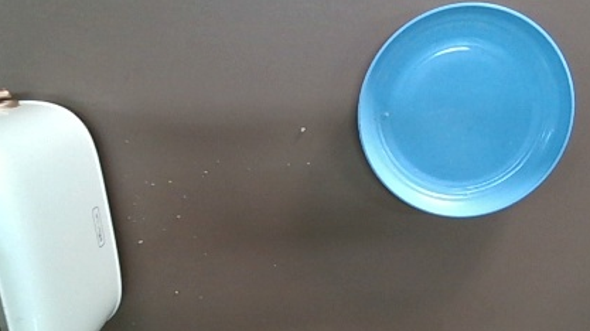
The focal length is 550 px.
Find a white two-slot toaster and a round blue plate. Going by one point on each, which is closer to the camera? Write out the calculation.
White two-slot toaster: at (7, 242), depth ≈ 37.6 cm
Round blue plate: at (467, 108), depth ≈ 51.4 cm
Comparison: 37.6 < 51.4
Closer to the camera: white two-slot toaster
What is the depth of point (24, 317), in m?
0.389
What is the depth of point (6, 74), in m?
0.503
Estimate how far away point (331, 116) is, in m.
0.521
